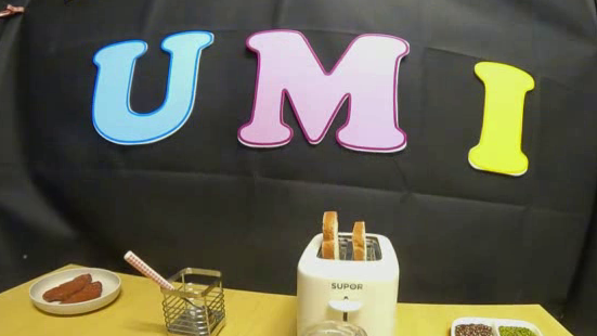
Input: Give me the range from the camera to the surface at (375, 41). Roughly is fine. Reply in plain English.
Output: Its depth is about 74 cm.
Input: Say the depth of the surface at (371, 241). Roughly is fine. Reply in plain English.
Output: 52 cm from the camera.
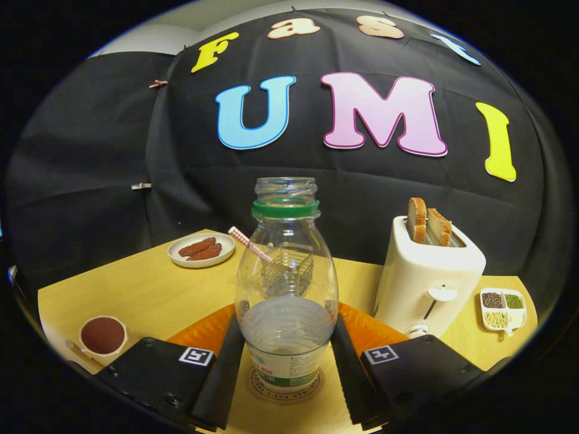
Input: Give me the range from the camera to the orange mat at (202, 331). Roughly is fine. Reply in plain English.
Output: Its depth is about 9 cm.
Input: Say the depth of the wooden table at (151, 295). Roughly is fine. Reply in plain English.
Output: 32 cm from the camera.
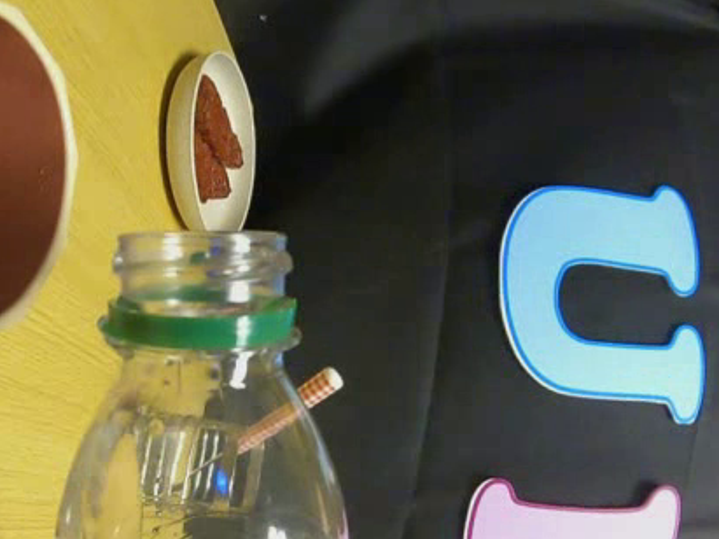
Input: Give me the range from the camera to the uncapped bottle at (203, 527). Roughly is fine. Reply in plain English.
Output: Its depth is about 8 cm.
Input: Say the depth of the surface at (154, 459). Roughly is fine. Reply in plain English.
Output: 8 cm from the camera.
